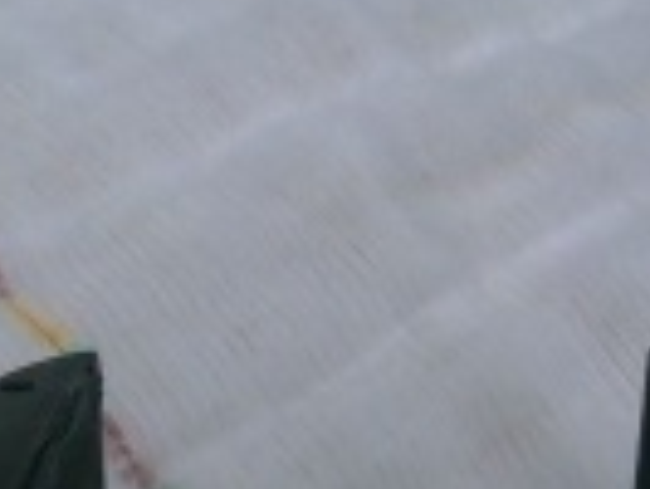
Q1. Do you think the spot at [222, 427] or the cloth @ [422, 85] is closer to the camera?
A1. the spot at [222, 427]

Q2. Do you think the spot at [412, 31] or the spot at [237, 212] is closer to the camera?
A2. the spot at [237, 212]

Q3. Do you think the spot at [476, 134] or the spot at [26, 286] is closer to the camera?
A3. the spot at [26, 286]

